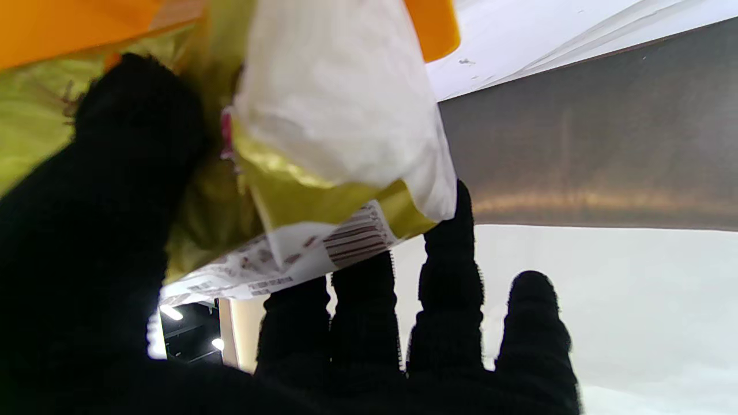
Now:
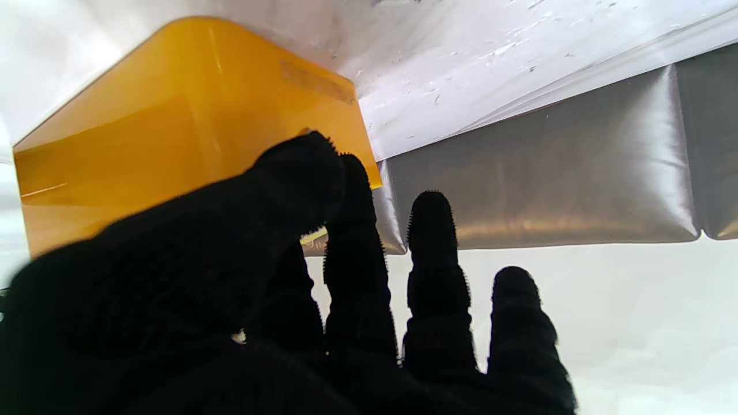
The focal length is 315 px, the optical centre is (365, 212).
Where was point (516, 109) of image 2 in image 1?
[612, 36]
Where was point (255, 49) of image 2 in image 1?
out of view
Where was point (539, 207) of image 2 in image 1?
[613, 177]
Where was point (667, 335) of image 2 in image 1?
out of view
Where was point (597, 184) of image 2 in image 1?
[699, 150]
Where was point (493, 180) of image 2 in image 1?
[554, 139]
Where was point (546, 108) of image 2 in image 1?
[643, 47]
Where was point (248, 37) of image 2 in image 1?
out of view
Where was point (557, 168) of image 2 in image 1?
[646, 126]
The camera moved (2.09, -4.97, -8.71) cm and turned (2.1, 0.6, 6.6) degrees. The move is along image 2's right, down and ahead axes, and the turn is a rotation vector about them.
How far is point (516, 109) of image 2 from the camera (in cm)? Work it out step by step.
Match in image 1: (612, 36)
Lens distortion: small
Without the rotation = (612, 36) rotated by (-2.1, -0.6, -6.6) degrees = (581, 26)
Parallax in y = 26 - 109 = -83 px
Pixels from centre = 26 - 212 = -186 px
Depth = (focal length * move down - pixels from centre * move ahead) / parallax = (315 * (-4.97) - (-186) * (-8.71)) / (-83) = (-1565.55 - 1620.06) / (-83) = -3185.61 / (-83) = 38.4 cm
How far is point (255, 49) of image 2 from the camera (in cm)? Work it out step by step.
Match in image 1: out of view, so can't triangulate
Depth by eye ~ 10.8 cm
